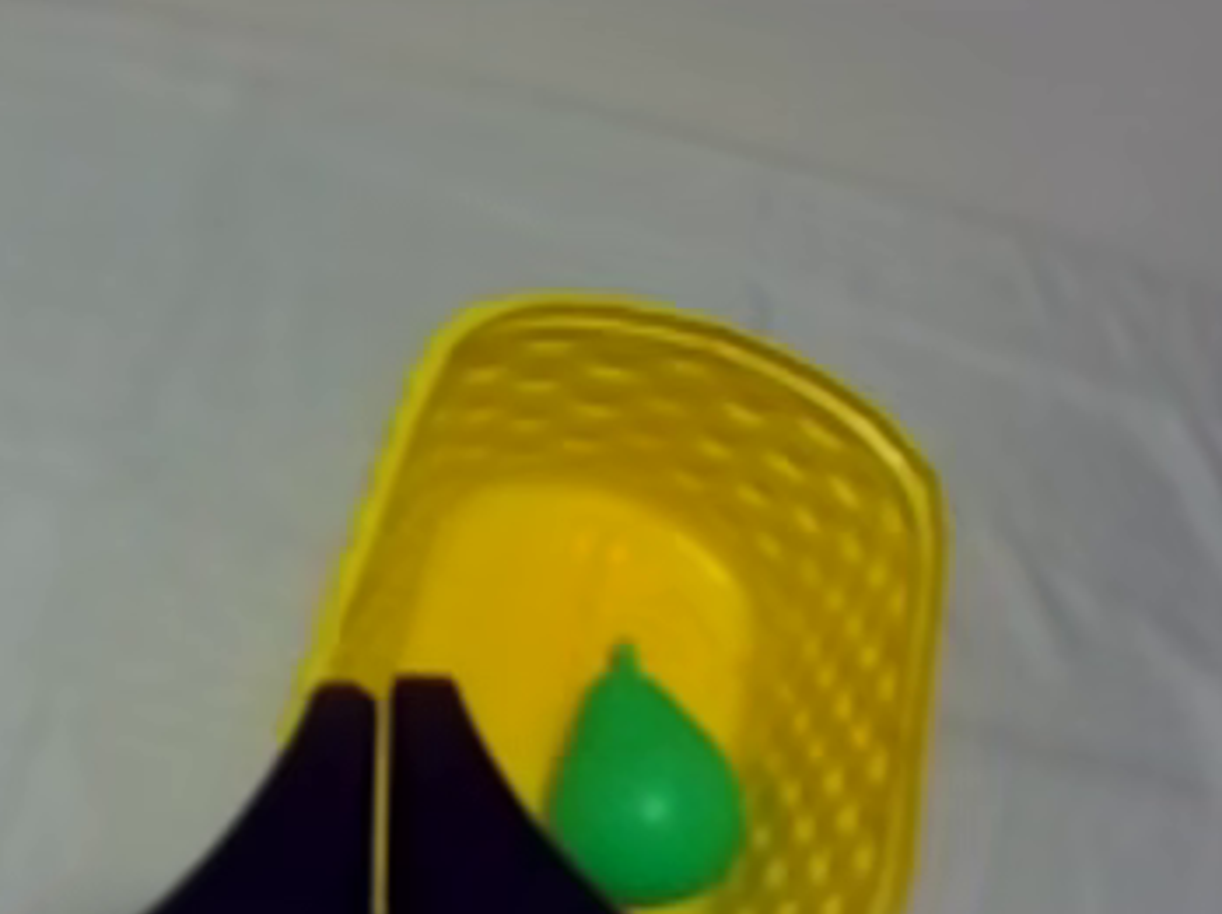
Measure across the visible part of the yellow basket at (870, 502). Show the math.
True span ≈ 18.5 cm
Opposite edges: (386, 433), (922, 772)
Apparent span = √((922 - 386)² + (772 - 433)²) = 634 px
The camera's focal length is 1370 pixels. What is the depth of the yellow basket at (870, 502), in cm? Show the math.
Depth = focal length · true span / apparent span = 1370 · 18.5 / 634 = 40.0 cm
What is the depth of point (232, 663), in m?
0.456
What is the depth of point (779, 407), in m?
0.444
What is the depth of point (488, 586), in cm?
48.2
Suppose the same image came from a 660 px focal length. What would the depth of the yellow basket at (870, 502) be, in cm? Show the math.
Depth = focal length · true span / apparent span = 660 · 18.5 / 634 = 19.3 cm
